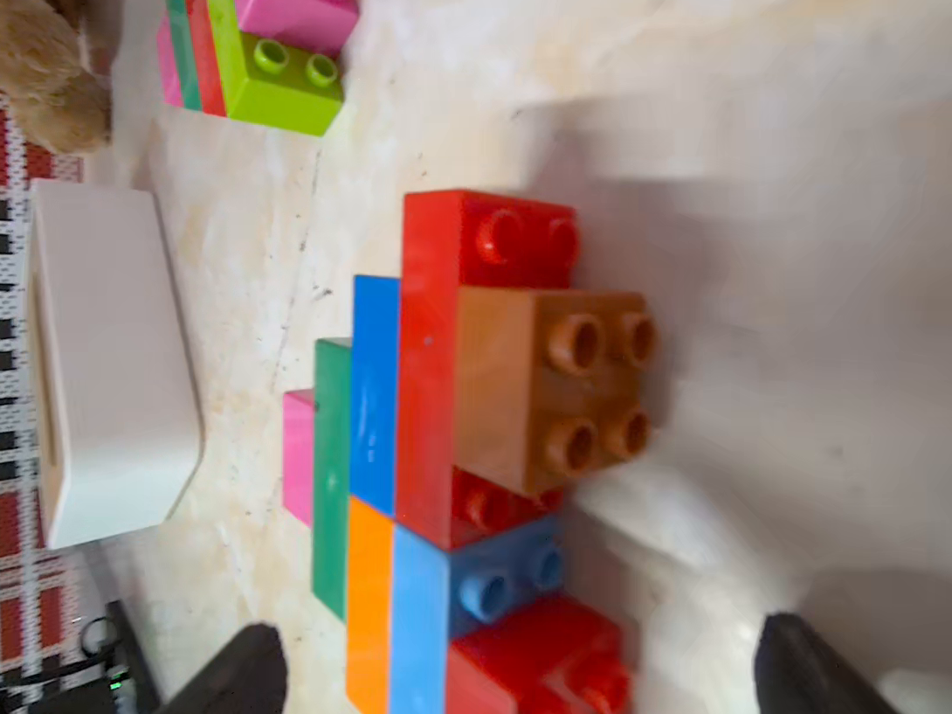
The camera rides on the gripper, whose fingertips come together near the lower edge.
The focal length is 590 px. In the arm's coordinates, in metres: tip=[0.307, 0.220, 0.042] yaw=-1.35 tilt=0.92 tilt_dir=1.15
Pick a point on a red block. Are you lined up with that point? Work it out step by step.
Red block: pixel (539, 678)
Where the gripper would land if it went straight down: (640, 610)
Error right in the picture ≈ -0.003 m
Error up in the picture ≈ -0.004 m
Picture right, in the arm's axes = (cos(yaw), sin(yaw)) = (cos(-1.35), sin(-1.35)) = (0.219, -0.976)
Picture up, in the arm's axes = (-sin(yaw), cos(yaw)) = (0.976, 0.219)
Move = error right × picture right + error up × picture up = -0.003 × (0.219, -0.976) + (-0.004) × (0.976, 0.219) = (-0.005, 0.002) m
Target = tip + move = (0.307, 0.220) + (-0.005, 0.002) = (0.302, 0.222) m
Length of the move = √((-0.005)² + 0.002²) = 0.005 m
Lined up (within 0.02 m)? 0.005 < 0.02, so yes
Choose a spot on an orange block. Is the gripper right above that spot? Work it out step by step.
Orange block: pixel (370, 525)
Where the gripper would land if it went straight down: (640, 610)
Error right in the picture ≈ -0.045 m
Error up in the picture ≈ 0.013 m
Picture right, in the arm's axes = (cos(yaw), sin(yaw)) = (cos(-1.35), sin(-1.35)) = (0.219, -0.976)
Picture up, in the arm's axes = (-sin(yaw), cos(yaw)) = (0.976, 0.219)
Move = error right × picture right + error up × picture up = -0.045 × (0.219, -0.976) + 0.013 × (0.976, 0.219) = (0.003, 0.047) m
Target = tip + move = (0.307, 0.220) + (0.003, 0.047) = (0.310, 0.267) m
Length of the move = √(0.003² + 0.047²) = 0.047 m
Lined up (within 0.02 m)? 0.047 ≥ 0.02, so no
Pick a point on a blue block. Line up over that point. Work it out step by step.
Blue block: pixel (376, 292)
Where the gripper would land if it went straight down: (640, 610)
Error right in the picture ≈ -0.043 m
Error up in the picture ≈ 0.061 m
Picture right, in the arm's axes = (cos(yaw), sin(yaw)) = (cos(-1.35), sin(-1.35)) = (0.219, -0.976)
Picture up, in the arm's axes = (-sin(yaw), cos(yaw)) = (0.976, 0.219)
Move = error right × picture right + error up × picture up = -0.043 × (0.219, -0.976) + 0.061 × (0.976, 0.219) = (0.050, 0.055) m
Target = tip + move = (0.307, 0.220) + (0.050, 0.055) = (0.357, 0.275) m
Length of the move = √(0.050² + 0.055²) = 0.074 m
Already lined up (within 0.02 m)? 0.074 ≥ 0.02, so no
